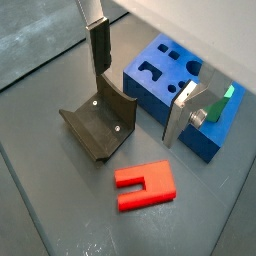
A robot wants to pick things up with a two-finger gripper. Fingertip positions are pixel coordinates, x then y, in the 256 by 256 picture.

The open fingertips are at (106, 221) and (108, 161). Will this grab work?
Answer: No

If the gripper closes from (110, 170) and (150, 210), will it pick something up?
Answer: No

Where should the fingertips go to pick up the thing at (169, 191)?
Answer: [[139, 162], [149, 214]]

